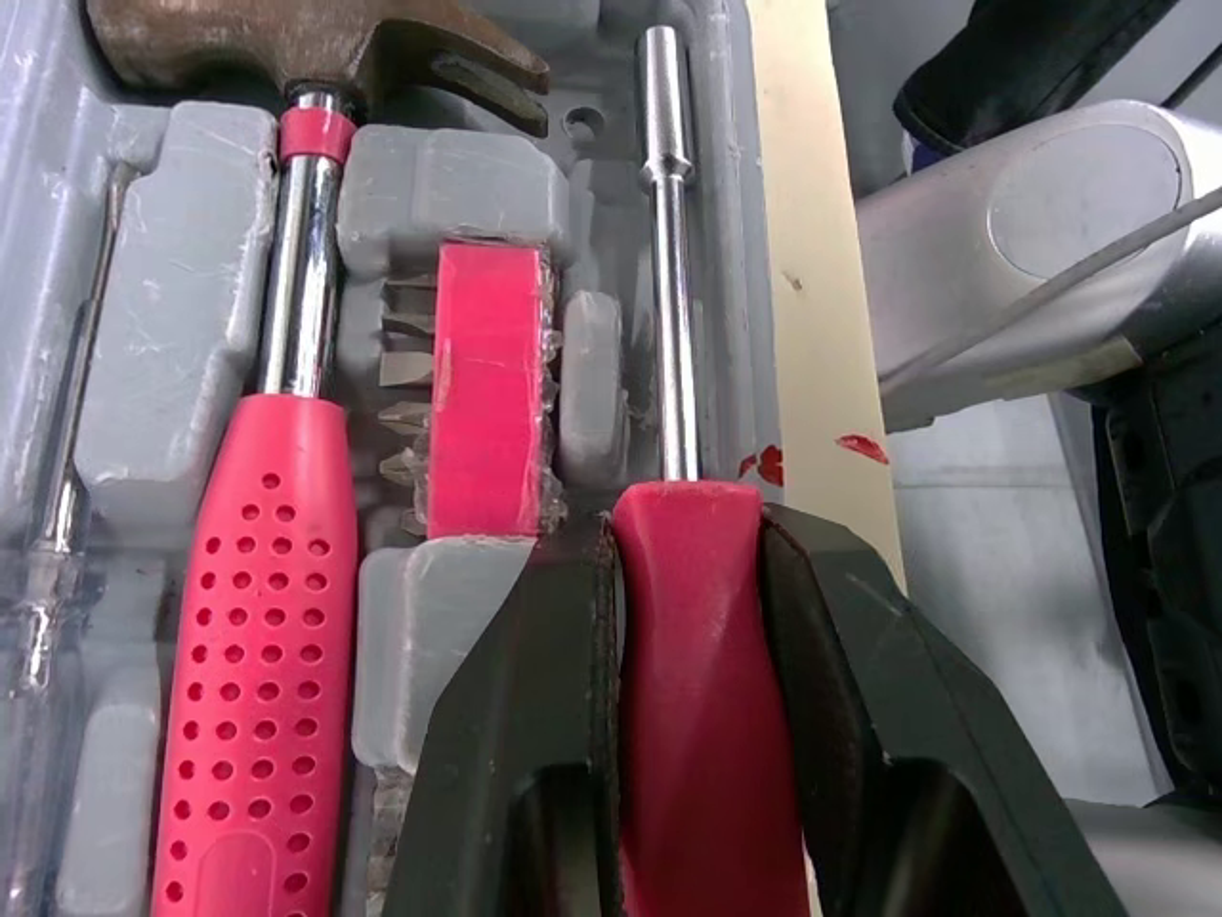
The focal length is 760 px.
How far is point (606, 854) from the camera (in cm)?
6.1
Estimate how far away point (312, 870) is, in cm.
9.4
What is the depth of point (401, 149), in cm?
12.1
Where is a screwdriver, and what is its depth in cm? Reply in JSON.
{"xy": [669, 344], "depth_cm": 11.7}
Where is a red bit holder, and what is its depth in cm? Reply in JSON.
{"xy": [487, 383], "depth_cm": 11.0}
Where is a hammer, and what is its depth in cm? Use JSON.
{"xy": [296, 383], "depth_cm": 10.9}
